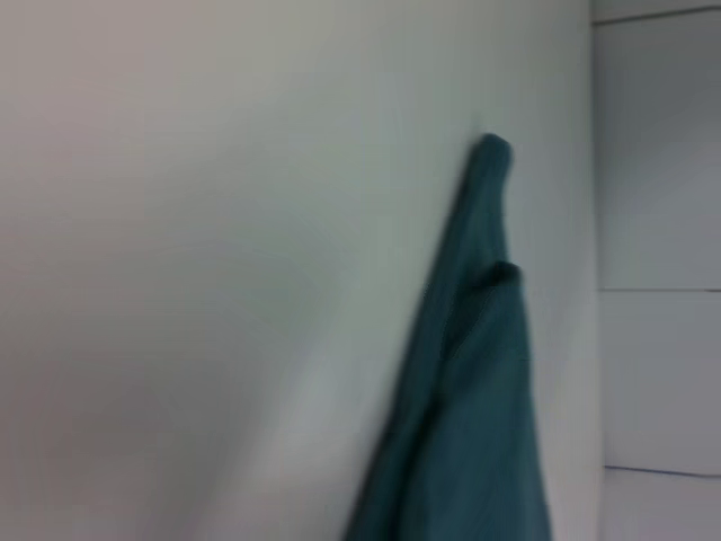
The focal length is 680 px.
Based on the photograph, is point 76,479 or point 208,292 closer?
point 76,479

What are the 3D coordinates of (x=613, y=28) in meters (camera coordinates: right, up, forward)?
(0.322, 0.305, 0.857)

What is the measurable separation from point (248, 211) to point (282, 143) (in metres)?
0.02

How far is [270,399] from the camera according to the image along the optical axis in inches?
5.83

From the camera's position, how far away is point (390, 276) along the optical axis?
0.712 ft

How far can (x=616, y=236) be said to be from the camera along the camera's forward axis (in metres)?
0.98

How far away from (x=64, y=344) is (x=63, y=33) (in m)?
0.04

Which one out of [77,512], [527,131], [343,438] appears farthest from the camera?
[527,131]

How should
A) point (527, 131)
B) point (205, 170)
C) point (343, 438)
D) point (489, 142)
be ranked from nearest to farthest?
point (205, 170) < point (343, 438) < point (489, 142) < point (527, 131)

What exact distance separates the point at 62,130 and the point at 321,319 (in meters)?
0.09

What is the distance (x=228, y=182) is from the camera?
132 millimetres

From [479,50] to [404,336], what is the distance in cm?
16.6

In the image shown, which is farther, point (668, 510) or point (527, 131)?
point (668, 510)

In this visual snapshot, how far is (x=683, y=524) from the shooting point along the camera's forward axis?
1.10 m

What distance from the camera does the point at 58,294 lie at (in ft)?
0.31

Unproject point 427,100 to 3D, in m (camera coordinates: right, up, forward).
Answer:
(0.027, 0.064, 0.252)

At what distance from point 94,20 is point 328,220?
0.275 feet

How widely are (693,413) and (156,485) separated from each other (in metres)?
1.15

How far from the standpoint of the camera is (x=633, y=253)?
0.98m

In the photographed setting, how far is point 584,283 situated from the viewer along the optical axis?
2.793 ft

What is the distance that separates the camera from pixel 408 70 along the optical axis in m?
0.23

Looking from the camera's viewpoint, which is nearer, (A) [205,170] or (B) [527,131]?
(A) [205,170]

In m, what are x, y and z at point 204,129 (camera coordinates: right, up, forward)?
(-0.027, 0.026, 0.124)
